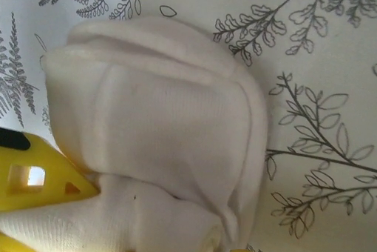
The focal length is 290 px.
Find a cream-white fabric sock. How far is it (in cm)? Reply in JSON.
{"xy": [162, 124], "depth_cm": 9.1}
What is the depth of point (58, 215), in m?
0.092
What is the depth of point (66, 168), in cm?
10.0
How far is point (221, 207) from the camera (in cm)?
9.1
